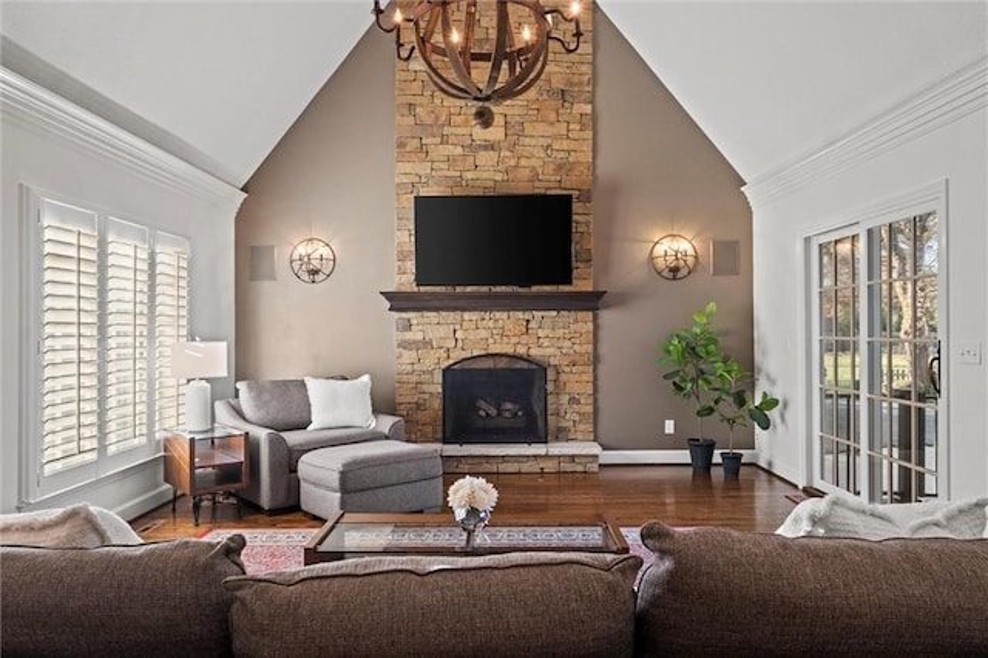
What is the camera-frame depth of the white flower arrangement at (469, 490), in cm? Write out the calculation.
Edges: (447, 493), (498, 493)
True span parallel to the image plane: about 21.4 cm
Span in pixels = 498 - 447 = 51 px
Focal length: about 730 px
Distance = focal length * true span / span in pixels = 730 * 21.4 / 51 = 306.3 cm
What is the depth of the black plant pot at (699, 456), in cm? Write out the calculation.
Edges: (701, 437), (701, 474)
True span parallel to the image plane: about 30.9 cm
Span in pixels = 474 - 437 = 37 px
Distance = focal length * true span / span in pixels = 730 * 30.9 / 37 = 609.6 cm
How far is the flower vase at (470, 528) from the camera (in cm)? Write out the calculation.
Edges: (471, 507), (471, 549)
True span parallel to the image plane: about 17.9 cm
Span in pixels = 549 - 507 = 42 px
Distance = focal length * true span / span in pixels = 730 * 17.9 / 42 = 311.1 cm
